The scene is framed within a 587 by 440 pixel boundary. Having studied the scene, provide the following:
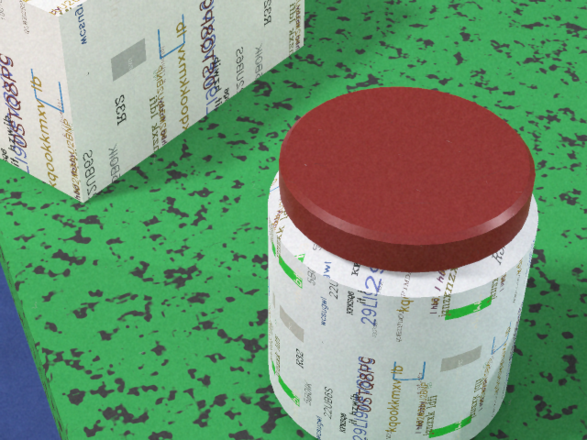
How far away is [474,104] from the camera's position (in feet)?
1.303

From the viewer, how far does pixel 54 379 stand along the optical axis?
439mm

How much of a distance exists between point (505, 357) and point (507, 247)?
0.052 meters

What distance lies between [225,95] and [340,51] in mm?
75

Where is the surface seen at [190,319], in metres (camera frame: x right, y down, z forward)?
(-0.041, 0.039, 0.463)

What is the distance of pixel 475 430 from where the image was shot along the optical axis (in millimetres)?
411

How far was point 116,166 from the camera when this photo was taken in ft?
1.720

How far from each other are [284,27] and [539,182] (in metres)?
0.153

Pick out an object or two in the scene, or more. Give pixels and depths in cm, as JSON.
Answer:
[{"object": "jar", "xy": [397, 265], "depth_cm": 35.1}]

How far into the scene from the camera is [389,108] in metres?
0.394

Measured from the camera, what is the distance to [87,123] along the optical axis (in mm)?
496

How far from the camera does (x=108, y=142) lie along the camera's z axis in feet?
1.683

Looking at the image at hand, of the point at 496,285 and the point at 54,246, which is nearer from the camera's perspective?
the point at 496,285

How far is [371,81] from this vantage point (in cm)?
59.2

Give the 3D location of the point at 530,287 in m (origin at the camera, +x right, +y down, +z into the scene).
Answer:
(0.096, 0.027, 0.480)

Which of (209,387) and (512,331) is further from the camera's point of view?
(209,387)

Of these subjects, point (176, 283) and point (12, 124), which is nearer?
point (176, 283)

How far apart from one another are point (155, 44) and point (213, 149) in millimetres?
61
